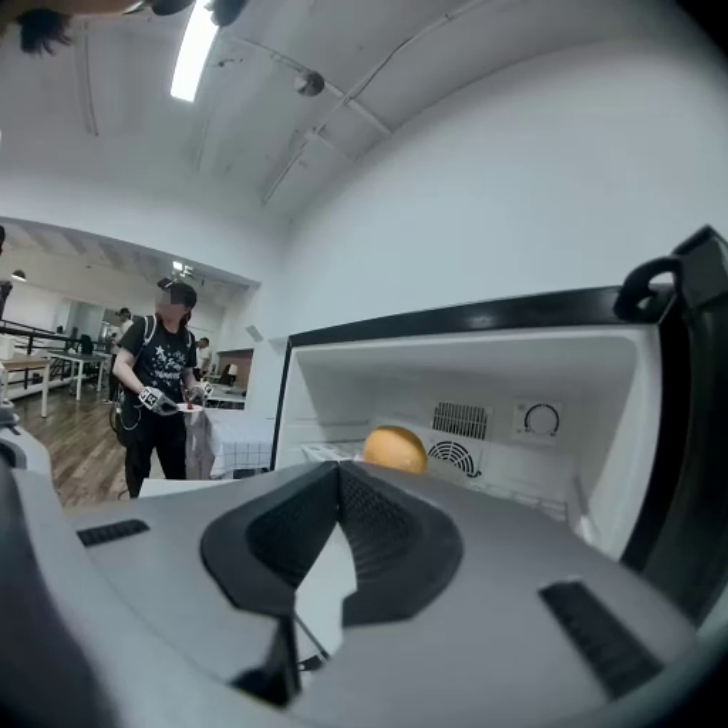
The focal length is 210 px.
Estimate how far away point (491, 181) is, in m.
0.593
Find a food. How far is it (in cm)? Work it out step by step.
Pixel: (390, 445)
Edge pixels: (366, 440), (426, 454)
Apparent size = √((426 − 366)² + (454 − 440)²) = 62 px
Physical size ≈ 6.5 cm
Distance = focal length × physical size / apparent size = 210 × 6.5 / 62 = 22.0 cm
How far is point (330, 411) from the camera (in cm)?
37.5
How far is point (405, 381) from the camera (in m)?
0.395
